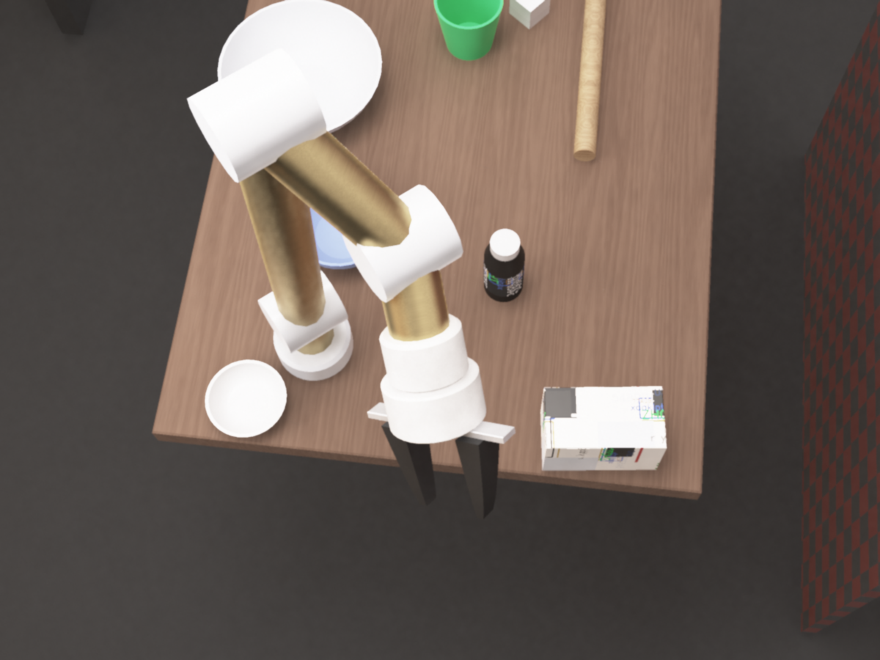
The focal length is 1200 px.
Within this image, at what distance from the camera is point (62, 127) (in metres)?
2.192

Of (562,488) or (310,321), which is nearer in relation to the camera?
(310,321)

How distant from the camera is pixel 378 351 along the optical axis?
1280mm

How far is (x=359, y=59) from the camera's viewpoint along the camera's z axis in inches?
55.00

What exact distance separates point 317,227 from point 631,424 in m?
0.421

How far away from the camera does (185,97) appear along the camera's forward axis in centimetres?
220.8

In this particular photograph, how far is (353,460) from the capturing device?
1.260 metres

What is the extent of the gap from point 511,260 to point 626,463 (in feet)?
0.771

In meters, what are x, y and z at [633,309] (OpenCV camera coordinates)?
(0.209, -0.023, 1.290)

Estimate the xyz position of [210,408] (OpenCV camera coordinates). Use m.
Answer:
(-0.238, 0.082, 1.242)

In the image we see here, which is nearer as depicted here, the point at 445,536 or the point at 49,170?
the point at 445,536

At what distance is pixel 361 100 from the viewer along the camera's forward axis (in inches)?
54.04

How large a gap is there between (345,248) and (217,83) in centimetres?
57.0

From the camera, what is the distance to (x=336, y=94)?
140.2 cm

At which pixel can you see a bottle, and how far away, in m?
(504, 266), 1.224 m

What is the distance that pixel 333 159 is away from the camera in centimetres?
79.9

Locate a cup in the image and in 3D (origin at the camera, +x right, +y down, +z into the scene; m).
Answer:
(468,15), at (0.035, -0.375, 1.426)

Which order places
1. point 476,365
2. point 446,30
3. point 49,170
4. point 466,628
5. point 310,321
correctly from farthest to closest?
1. point 49,170
2. point 466,628
3. point 446,30
4. point 310,321
5. point 476,365

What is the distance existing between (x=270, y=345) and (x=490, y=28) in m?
0.439
